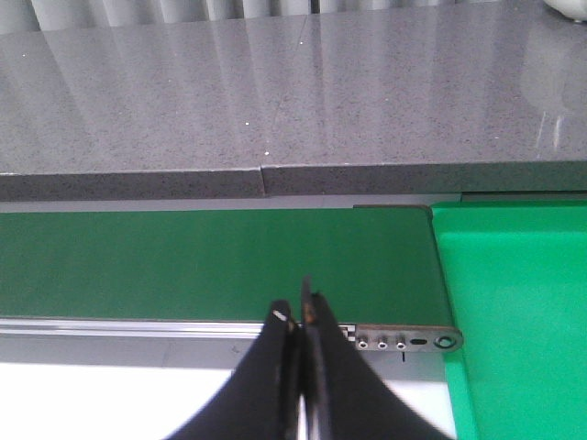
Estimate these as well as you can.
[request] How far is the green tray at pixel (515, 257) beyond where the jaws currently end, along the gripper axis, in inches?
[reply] Something like 13.6 inches.
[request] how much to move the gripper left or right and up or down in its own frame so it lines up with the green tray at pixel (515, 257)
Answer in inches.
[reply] Move the gripper 9.3 inches right and 5.9 inches down.
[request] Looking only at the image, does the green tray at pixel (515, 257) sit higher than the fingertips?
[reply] Yes.
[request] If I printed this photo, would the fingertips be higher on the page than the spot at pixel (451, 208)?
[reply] No.
